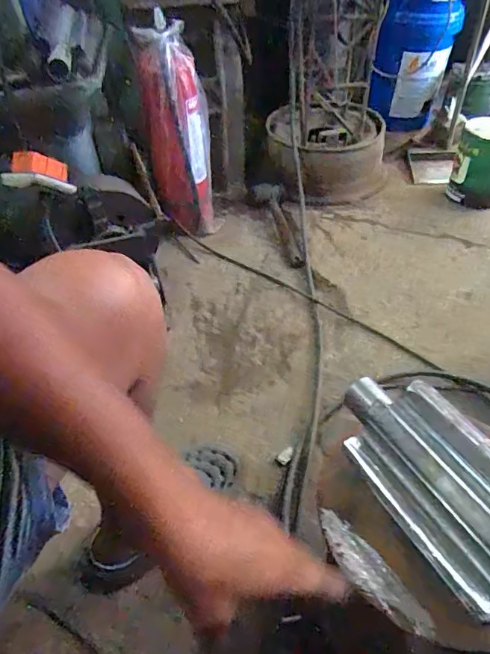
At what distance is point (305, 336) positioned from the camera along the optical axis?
1115 millimetres

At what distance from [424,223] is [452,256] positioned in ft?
0.634

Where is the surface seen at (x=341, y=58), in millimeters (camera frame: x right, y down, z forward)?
(295, -818, 1483)

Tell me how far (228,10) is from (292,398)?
1.143 metres

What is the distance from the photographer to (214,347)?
1092mm

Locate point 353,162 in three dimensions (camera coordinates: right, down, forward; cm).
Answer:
(32.2, -48.7, 144.2)

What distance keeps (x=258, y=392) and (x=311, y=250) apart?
1.738ft

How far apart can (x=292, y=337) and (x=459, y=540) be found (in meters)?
0.750

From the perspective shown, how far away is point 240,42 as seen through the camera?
1.504m

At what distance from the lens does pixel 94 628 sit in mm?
679

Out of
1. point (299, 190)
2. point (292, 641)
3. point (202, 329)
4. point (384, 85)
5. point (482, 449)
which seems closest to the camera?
point (482, 449)

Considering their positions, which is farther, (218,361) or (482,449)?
(218,361)

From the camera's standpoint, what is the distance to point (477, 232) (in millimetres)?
1374

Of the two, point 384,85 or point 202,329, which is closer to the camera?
point 202,329

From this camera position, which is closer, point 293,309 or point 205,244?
point 293,309

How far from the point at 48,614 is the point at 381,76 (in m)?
1.994

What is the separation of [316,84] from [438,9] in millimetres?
575

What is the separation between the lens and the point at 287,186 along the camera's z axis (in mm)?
1543

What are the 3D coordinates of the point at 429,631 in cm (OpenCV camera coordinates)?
(15.1, 24.9, 40.0)

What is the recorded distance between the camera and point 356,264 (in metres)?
1.295

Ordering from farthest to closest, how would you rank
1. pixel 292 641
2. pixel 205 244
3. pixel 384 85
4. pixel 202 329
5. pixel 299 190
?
pixel 384 85 > pixel 299 190 > pixel 205 244 > pixel 202 329 > pixel 292 641

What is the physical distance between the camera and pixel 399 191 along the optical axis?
1.585 m

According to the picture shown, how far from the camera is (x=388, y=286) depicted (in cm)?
122.6
